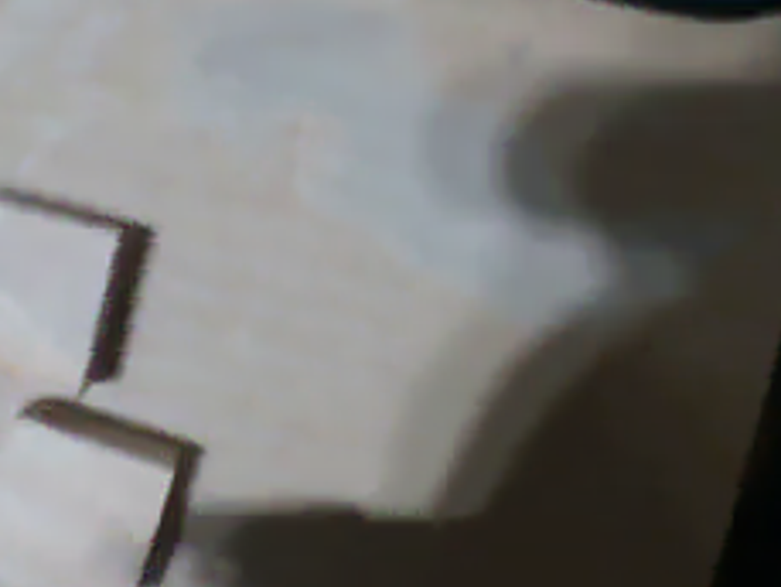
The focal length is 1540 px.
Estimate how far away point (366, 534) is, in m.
0.291
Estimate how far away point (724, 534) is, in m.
0.289
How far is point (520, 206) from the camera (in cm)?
28.6
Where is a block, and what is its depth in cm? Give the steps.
Pixel: (35, 278)
Endpoints: (13, 372), (53, 202)
Apparent size = sqrt((53 - 13)^2 + (372 - 202)^2) = 175 px
Actual size ≈ 3.3 cm
Depth = focal length * actual size / apparent size = 1540 * 3.3 / 175 = 29.0 cm
